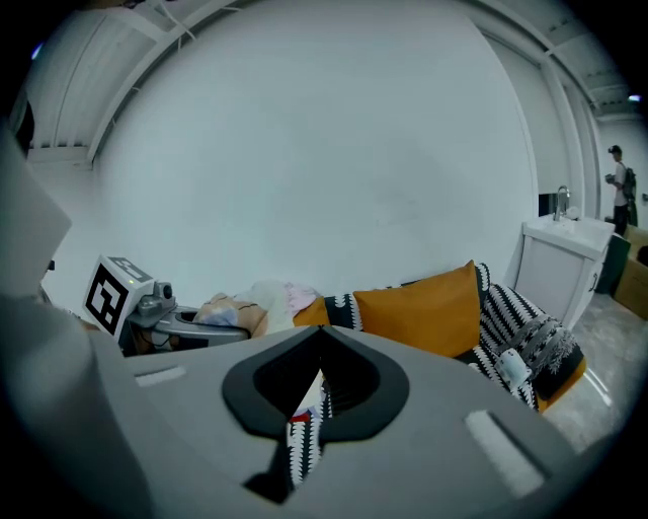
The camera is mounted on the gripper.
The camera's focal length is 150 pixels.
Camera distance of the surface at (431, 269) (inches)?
26.4 inches
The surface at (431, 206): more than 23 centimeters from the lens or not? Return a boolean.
true
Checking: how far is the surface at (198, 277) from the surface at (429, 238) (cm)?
128.2 centimeters
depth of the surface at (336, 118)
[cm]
48.7 centimeters
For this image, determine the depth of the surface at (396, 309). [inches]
20.1 inches
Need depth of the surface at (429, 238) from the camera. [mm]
624 millimeters
